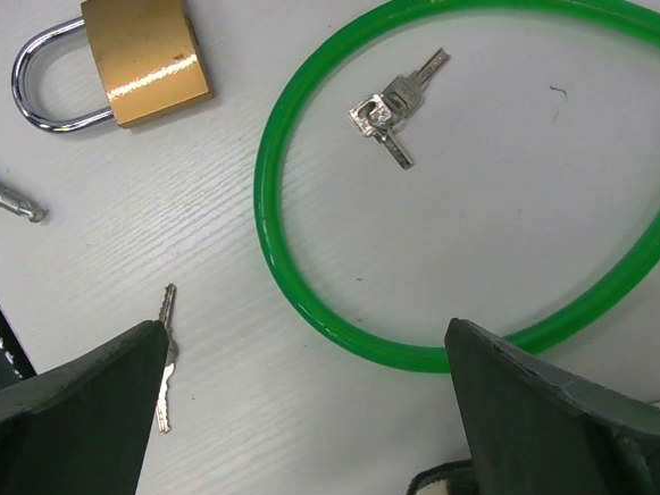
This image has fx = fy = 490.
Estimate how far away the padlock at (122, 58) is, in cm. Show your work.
Real size ≈ 10.0 cm
Opposite edges: (13, 93), (195, 36)
Size in pixels = √((195 - 13)² + (93 - 36)²) = 191 px
Distance = focal length × real size / size in pixels = 490 × 10.0 / 191 = 25.7 cm
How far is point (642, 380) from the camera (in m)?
0.240
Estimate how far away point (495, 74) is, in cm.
24.6
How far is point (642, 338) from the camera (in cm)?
24.0
